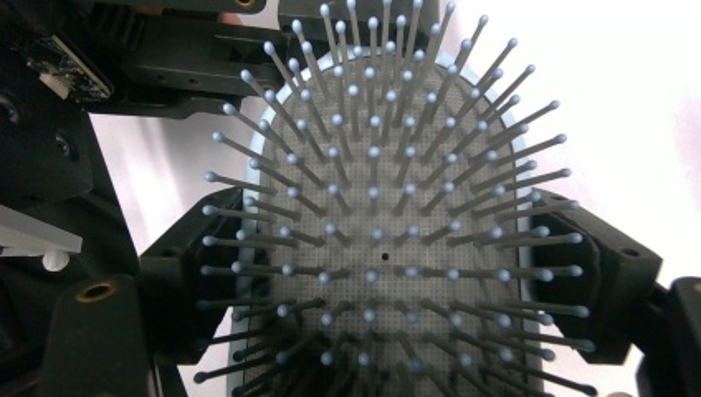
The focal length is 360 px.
Tell me the distance from the viewpoint to the surface at (149, 224).
1) 9.8 centimeters
2) 17.3 centimeters
3) 5.6 centimeters
4) 30.4 centimeters
2)
Work out how far the surface at (243, 172) is from the camera's viewpoint.
1) 36.0 centimeters
2) 16.8 centimeters
2)
I'd like to know how much farther the surface at (356, 224) is than the surface at (128, 325) from where the camera is.
1) 2.6 centimeters
2) 1.3 centimeters
1)
